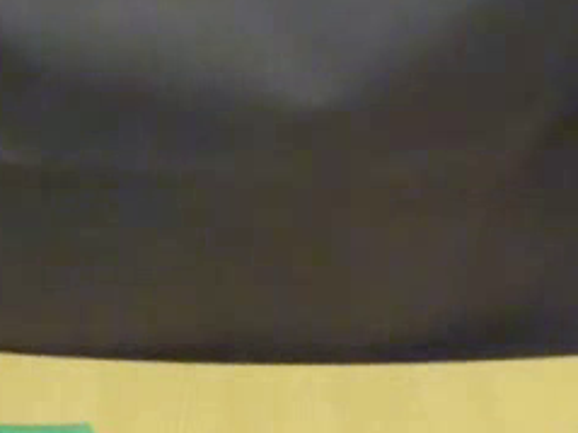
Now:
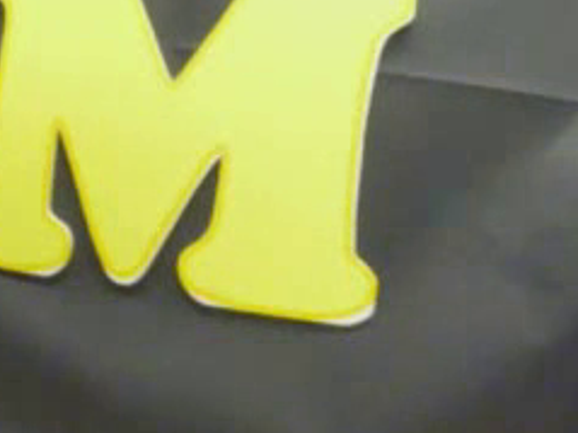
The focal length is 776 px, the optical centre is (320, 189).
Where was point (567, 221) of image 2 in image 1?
out of view
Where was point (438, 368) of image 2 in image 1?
out of view
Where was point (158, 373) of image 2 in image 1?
[104, 28]
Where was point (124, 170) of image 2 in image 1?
out of view
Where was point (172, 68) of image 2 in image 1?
out of view
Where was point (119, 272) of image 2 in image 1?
out of view
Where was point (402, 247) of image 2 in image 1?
out of view
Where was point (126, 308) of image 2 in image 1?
out of view
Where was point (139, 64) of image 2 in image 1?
out of view
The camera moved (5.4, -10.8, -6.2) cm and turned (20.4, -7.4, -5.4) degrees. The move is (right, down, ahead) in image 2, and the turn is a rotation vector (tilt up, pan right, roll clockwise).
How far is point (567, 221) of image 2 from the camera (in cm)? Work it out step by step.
In image 1: out of view, so can't triangulate
Depth: about 55.9 cm
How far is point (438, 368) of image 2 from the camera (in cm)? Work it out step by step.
In image 1: out of view, so can't triangulate
Depth: about 56.1 cm
